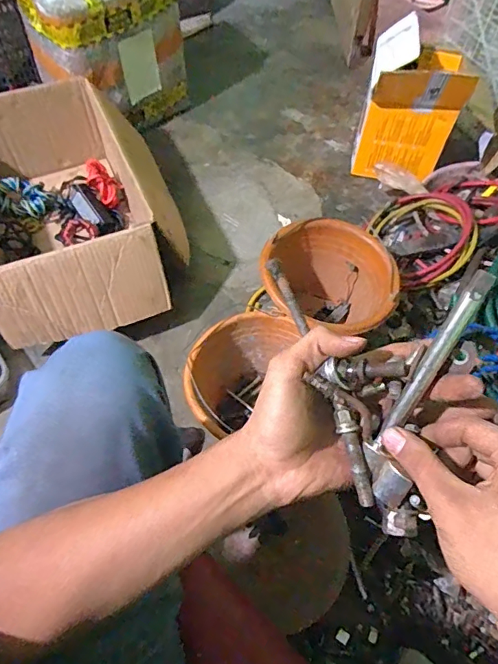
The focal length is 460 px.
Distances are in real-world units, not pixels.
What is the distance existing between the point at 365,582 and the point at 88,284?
67.5 cm

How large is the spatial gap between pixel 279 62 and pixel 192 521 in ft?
4.923

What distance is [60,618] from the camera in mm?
279

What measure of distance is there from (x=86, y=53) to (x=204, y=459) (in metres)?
1.048

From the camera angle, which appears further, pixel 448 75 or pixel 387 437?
pixel 448 75

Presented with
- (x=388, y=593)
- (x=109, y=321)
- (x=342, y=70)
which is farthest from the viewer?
(x=342, y=70)

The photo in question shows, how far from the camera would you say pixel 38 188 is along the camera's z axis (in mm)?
1087

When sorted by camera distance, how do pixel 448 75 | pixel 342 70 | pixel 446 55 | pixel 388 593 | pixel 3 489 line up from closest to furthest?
1. pixel 3 489
2. pixel 388 593
3. pixel 448 75
4. pixel 446 55
5. pixel 342 70

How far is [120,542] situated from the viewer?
11.44 inches

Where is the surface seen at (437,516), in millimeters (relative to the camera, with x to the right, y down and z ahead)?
(107, 105, 260)

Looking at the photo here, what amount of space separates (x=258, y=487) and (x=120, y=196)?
0.945 meters

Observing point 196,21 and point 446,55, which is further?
point 196,21

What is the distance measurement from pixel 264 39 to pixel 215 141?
485 mm

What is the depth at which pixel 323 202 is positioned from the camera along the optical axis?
3.840 feet

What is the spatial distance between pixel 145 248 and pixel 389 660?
76.1cm

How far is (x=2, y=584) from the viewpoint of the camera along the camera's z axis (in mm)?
280

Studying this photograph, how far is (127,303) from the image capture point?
0.866 meters

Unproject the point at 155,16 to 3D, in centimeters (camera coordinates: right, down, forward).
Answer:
(-21.8, -72.7, 110.2)

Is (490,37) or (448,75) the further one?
(490,37)

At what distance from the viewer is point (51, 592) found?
280mm

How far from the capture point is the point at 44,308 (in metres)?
0.822

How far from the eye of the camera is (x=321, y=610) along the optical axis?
68.8cm

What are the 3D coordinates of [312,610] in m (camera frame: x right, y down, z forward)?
(0.097, 0.429, 0.691)
